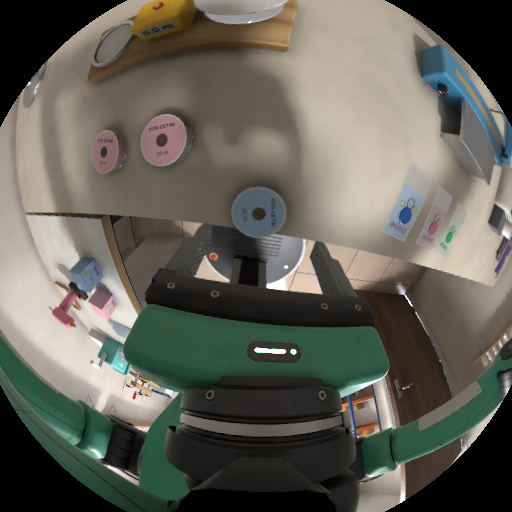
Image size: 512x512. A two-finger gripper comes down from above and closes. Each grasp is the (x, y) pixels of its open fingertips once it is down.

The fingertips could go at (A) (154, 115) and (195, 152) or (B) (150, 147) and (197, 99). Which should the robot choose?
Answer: A

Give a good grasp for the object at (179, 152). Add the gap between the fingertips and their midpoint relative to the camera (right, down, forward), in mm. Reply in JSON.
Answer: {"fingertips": [[164, 172], [173, 108]], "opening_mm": 90, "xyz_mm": [-115, -151, 169]}

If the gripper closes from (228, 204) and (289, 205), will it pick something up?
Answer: Yes

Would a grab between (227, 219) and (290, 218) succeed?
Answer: Yes

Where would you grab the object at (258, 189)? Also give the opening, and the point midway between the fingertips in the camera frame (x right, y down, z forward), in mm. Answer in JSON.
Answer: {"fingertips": [[225, 207], [291, 212]], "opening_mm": 90, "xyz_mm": [4, -62, 225]}

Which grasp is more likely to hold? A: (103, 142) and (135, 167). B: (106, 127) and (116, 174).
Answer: B

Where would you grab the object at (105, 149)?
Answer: [[111, 177], [112, 123]]

